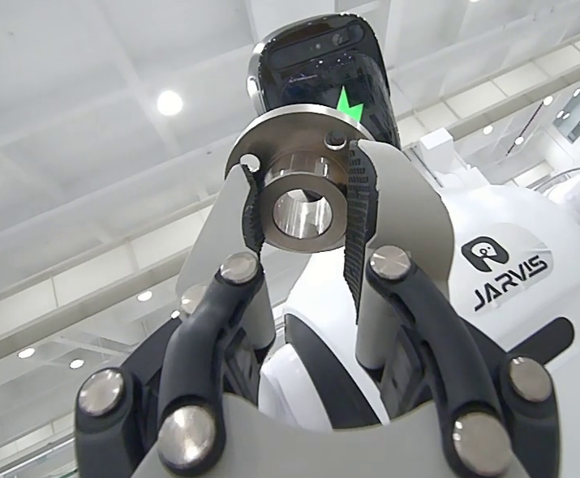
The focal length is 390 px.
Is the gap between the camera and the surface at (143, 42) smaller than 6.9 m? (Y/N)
Y
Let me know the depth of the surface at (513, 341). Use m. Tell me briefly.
In this image, the depth of the surface at (513, 341) is roughly 0.27 m.
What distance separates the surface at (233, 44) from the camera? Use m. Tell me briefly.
Seen from the camera, the surface at (233, 44) lies at a depth of 3.18 m.
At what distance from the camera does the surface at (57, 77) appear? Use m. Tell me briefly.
The camera is separated from the surface at (57, 77) by 2.91 m.
